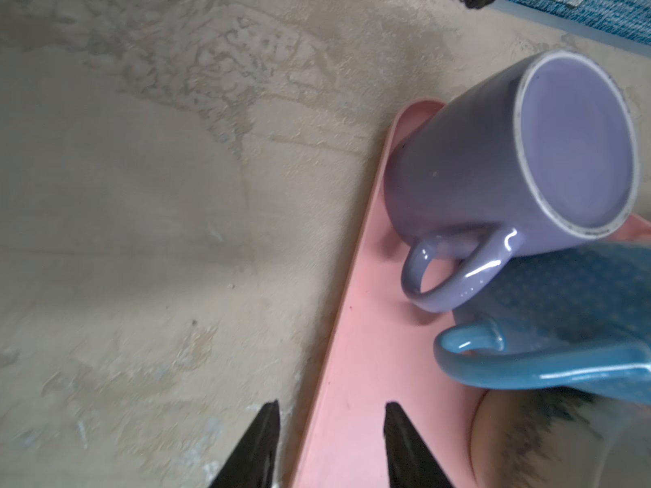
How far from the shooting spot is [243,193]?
158 mm

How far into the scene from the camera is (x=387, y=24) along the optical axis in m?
0.191

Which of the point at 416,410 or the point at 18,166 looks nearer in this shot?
the point at 18,166

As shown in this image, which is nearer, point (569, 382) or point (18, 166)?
point (569, 382)

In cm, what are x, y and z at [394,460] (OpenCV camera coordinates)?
(2.0, 6.0, 8.2)

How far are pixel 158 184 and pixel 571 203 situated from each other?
0.645 ft

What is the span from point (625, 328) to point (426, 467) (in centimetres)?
10.9

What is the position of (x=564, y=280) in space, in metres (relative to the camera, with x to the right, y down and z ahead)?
(0.116, 0.017, 0.129)

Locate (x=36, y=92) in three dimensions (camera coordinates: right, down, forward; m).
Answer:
(-0.142, -0.070, 0.135)

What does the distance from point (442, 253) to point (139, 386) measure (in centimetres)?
16.9

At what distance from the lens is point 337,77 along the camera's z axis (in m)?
0.178

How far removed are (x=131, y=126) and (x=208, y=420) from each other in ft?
0.491

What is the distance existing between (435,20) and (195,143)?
0.197 metres

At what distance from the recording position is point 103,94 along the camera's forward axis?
142 mm

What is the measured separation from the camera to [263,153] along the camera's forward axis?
0.162m

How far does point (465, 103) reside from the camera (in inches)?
4.77

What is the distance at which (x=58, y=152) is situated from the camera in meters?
0.136

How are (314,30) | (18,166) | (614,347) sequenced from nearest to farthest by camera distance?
(614,347) → (18,166) → (314,30)

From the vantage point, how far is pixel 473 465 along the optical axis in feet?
0.594

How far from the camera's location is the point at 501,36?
0.220 m

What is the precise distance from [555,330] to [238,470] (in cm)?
14.5

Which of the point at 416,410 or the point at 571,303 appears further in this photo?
the point at 416,410

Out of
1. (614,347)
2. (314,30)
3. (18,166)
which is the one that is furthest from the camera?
(314,30)
